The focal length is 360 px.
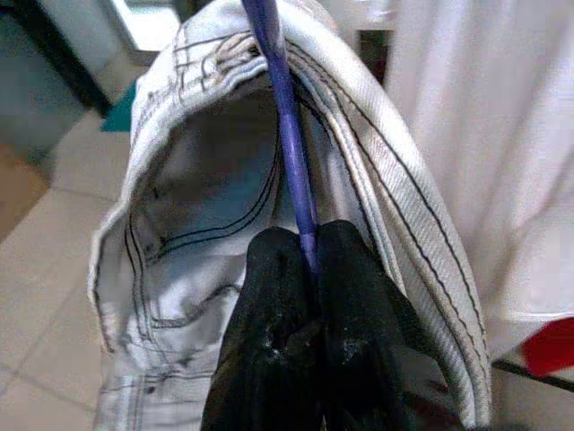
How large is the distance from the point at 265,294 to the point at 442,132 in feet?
1.316

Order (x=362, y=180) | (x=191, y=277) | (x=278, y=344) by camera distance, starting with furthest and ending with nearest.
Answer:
(x=191, y=277) > (x=362, y=180) > (x=278, y=344)

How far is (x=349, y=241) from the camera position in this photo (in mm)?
80

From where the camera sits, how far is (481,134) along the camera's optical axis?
36.2 centimetres

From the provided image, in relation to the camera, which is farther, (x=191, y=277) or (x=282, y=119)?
(x=191, y=277)

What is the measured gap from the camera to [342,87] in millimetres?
92

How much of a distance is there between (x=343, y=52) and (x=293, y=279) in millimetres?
61

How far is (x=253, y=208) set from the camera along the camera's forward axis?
13.5 centimetres

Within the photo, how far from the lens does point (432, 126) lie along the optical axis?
0.420 m

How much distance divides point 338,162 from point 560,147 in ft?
0.872

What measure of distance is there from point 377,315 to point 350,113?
0.051 m

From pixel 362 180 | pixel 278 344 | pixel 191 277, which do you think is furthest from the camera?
pixel 191 277

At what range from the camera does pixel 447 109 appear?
0.393 meters

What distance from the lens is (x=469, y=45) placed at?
33.0 cm

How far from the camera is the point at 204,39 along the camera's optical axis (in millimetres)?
100

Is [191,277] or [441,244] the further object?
[191,277]

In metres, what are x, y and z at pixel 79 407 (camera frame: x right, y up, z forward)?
(-0.499, -0.467, 0.867)

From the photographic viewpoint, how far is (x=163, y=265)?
0.426 ft

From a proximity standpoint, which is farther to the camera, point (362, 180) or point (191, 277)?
point (191, 277)

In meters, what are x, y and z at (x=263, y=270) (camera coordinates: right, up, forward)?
(-0.005, -0.012, 0.077)

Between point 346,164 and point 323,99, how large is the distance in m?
0.017

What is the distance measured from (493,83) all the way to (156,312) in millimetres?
338

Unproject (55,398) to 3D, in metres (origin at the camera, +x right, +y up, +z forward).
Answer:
(-0.573, -0.458, 0.892)
